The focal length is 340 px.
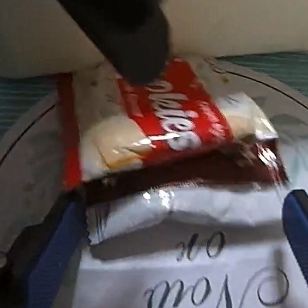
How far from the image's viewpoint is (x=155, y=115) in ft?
0.397

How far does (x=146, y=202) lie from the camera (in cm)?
11.7

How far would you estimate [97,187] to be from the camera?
0.122 meters

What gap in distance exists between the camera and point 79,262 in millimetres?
123

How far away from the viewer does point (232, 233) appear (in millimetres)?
135

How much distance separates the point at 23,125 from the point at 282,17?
138mm

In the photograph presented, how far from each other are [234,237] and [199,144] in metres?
0.045

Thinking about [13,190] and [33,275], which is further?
[13,190]

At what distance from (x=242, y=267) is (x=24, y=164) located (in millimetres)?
101

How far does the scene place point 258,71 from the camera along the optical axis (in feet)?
0.590

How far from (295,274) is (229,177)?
53 mm

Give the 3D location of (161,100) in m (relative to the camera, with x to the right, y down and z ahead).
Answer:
(0.003, -0.020, 0.126)

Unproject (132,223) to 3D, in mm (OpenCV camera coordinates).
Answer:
(-8, 25, 119)

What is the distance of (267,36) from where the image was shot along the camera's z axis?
16.2 cm

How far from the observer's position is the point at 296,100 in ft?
0.569

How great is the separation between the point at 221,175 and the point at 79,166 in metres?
0.053

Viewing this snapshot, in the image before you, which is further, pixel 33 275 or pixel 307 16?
pixel 307 16

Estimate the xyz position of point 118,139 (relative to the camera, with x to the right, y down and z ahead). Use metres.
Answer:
(-0.012, -0.005, 0.115)

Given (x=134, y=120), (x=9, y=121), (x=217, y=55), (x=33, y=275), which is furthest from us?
(x=217, y=55)

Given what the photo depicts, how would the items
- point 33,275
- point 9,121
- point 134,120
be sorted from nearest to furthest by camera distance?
point 33,275 < point 134,120 < point 9,121

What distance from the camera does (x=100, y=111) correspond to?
0.125 metres

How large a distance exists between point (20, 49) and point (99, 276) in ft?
0.318

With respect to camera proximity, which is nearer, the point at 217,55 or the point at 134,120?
the point at 134,120
